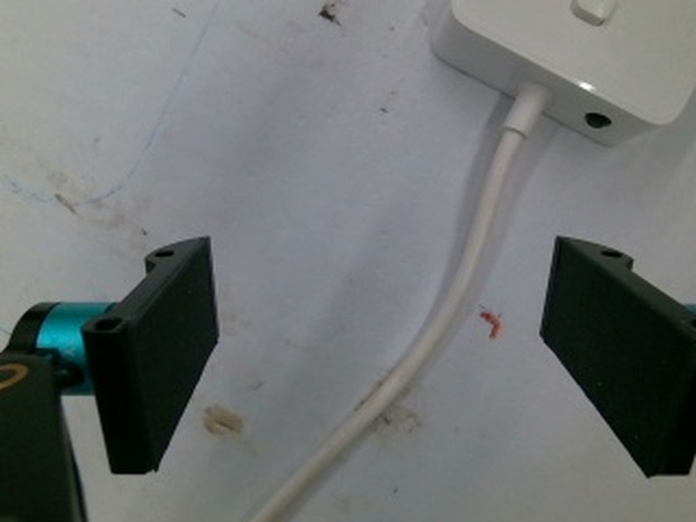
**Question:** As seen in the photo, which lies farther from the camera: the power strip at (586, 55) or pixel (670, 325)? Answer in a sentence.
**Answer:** Of the power strip at (586, 55) and pixel (670, 325), the one with the larger depth is the power strip at (586, 55).

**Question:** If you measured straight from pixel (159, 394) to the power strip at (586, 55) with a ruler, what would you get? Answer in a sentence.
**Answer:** Measured in 3D, the distance from pixel (159, 394) to the power strip at (586, 55) is 16.1 centimeters.

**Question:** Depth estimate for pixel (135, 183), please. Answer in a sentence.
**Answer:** The camera sees pixel (135, 183) at a depth of 18.2 centimeters.

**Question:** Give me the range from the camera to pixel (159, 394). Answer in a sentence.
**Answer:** The depth of pixel (159, 394) is 7.9 centimeters.

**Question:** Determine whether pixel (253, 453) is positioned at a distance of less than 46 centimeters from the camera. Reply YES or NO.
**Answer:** YES

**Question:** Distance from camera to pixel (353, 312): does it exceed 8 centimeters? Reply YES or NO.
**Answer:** YES

